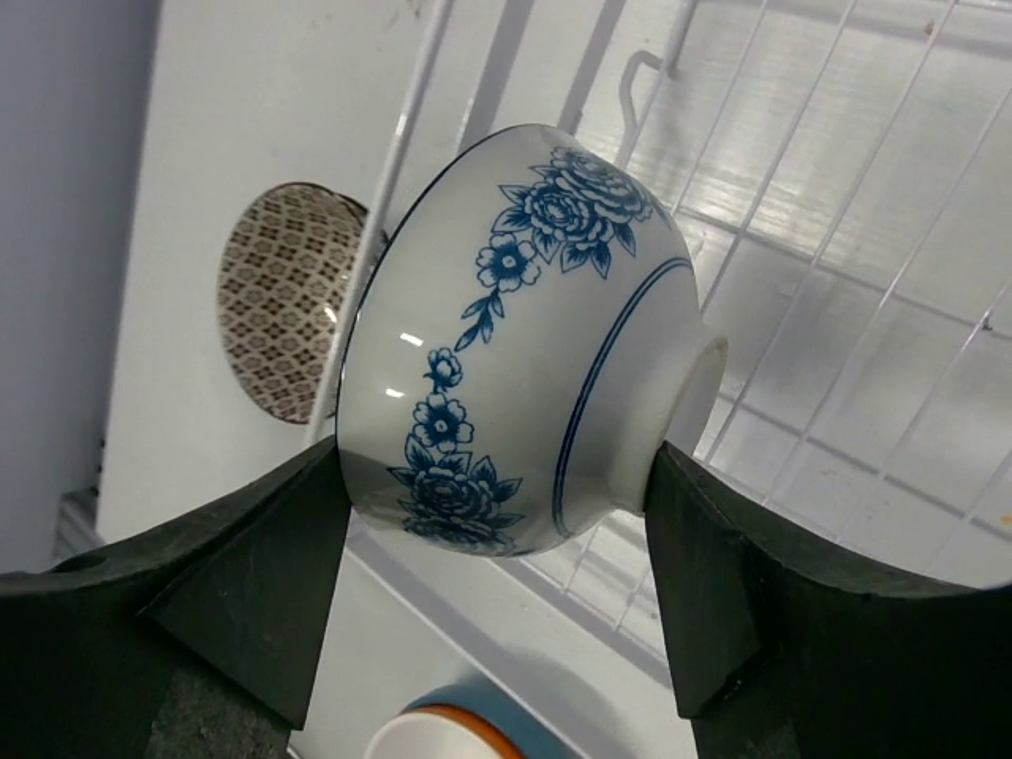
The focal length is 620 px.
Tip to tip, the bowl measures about 0.092 m.
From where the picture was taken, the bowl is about 0.116 m away.
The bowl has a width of 0.065 m.
